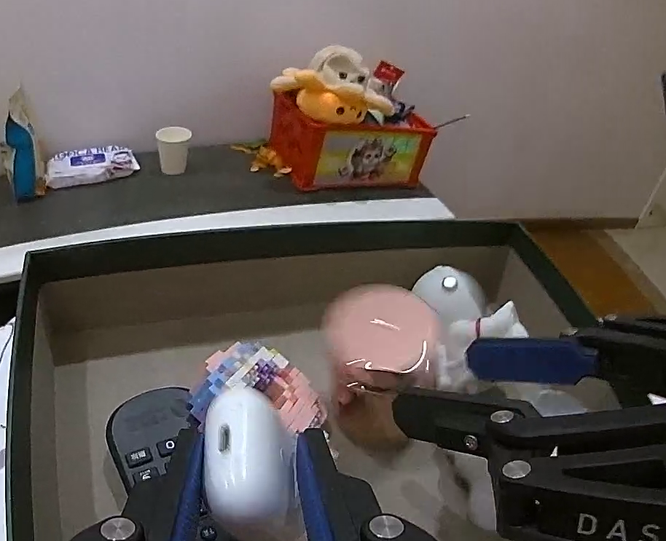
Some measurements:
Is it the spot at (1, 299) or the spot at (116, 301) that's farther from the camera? The spot at (1, 299).
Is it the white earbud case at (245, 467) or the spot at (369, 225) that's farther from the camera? The spot at (369, 225).
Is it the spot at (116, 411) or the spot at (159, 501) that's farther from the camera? The spot at (116, 411).
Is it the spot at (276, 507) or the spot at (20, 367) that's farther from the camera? The spot at (20, 367).
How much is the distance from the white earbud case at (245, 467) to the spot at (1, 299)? 29.6 in.
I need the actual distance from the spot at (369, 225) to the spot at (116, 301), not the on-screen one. 5.2 in.
